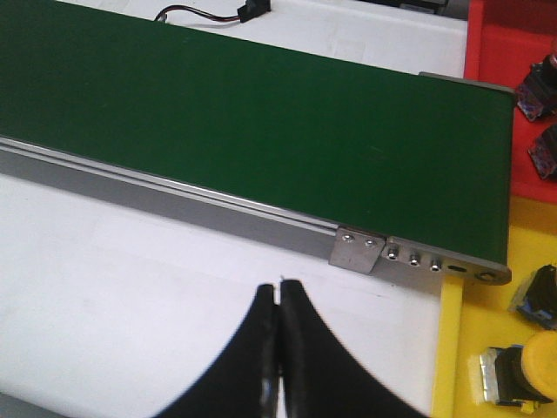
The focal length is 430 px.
Please estimate the fingertips' distance from the yellow button. Measure in metres.
Answer: Approx. 0.202 meters.
